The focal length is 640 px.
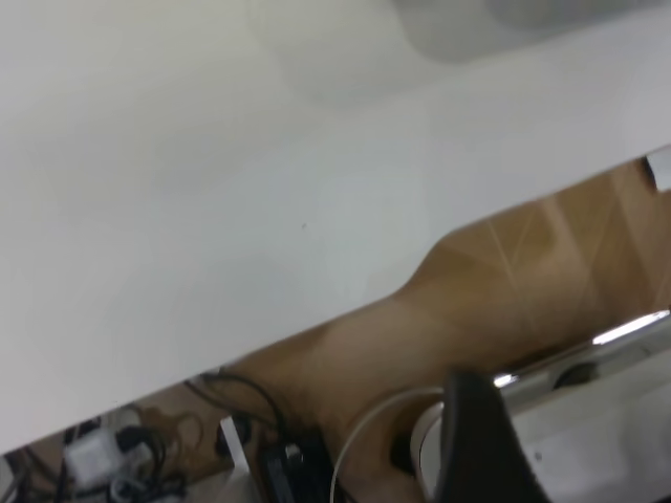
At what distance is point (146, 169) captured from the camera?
437mm

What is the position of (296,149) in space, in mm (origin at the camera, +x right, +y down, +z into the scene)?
(-32, -76, 443)

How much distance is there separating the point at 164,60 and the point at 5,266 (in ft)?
0.57

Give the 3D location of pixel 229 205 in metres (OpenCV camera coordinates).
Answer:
(-0.077, -0.036, 0.437)

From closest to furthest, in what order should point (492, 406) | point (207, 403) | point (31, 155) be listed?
point (492, 406), point (31, 155), point (207, 403)

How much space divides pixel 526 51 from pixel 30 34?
0.34 metres

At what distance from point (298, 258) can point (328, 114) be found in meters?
0.10

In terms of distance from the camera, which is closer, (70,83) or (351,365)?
(70,83)

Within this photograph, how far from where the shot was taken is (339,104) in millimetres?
448

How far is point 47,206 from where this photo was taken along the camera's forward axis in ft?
1.41

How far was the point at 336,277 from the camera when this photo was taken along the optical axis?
1.426ft

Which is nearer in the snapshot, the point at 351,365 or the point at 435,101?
the point at 435,101

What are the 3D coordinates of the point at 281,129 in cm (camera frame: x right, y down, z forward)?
(-4.2, -9.0, 44.4)

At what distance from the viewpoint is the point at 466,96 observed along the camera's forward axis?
1.488 feet

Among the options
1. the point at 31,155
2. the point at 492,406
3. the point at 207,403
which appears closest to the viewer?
the point at 492,406

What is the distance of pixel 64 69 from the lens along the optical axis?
0.44m

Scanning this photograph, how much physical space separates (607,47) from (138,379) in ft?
1.30

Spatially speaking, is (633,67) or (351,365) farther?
(351,365)

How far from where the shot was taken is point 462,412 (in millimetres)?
105

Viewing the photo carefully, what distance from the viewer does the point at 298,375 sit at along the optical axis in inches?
37.78

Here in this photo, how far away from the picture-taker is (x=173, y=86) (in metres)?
0.44

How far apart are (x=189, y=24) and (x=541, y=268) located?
731 mm

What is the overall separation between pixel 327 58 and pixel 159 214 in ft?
0.52
